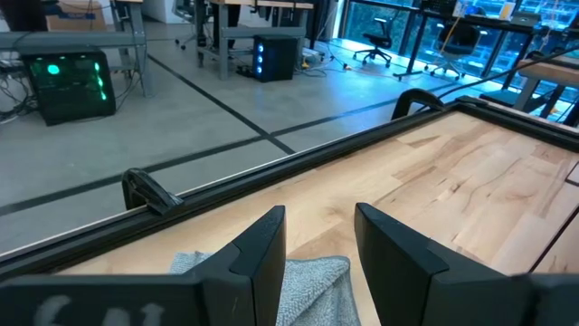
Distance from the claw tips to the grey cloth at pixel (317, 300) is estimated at 14.2cm.
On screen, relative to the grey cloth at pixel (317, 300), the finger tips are higher.
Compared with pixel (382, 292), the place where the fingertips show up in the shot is higher.
